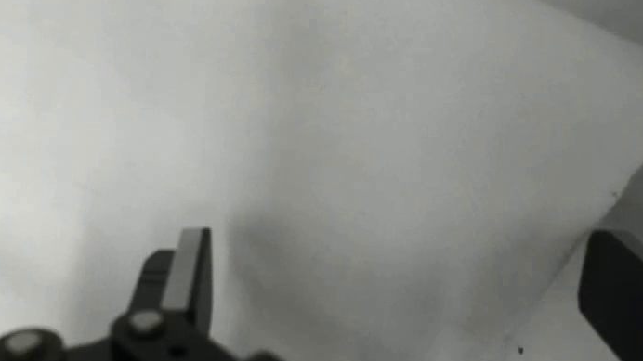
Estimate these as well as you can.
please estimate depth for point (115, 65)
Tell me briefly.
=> Estimated at 0.160m.
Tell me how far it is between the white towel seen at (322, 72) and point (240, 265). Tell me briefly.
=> Just about 0.051m.
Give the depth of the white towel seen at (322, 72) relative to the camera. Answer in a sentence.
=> The depth is 0.157m.
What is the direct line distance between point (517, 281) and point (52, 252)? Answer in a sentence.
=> They're about 0.115m apart.
